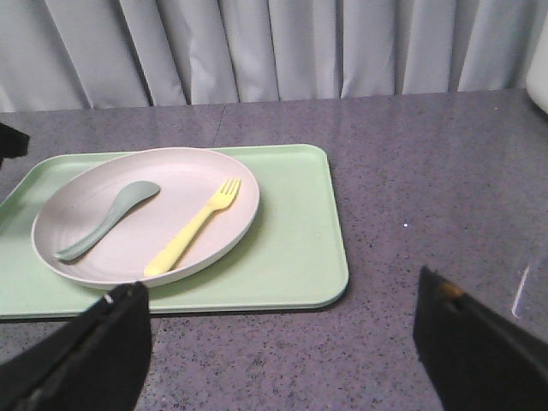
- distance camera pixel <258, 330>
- 0.338m
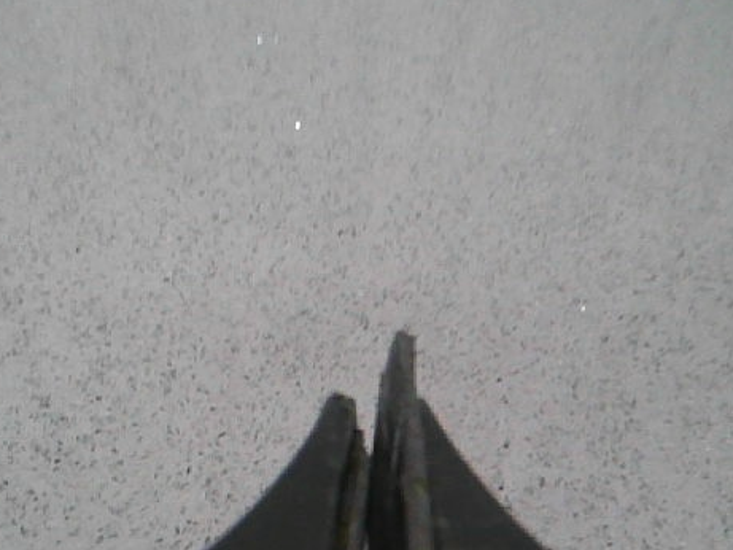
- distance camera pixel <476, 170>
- 0.445m
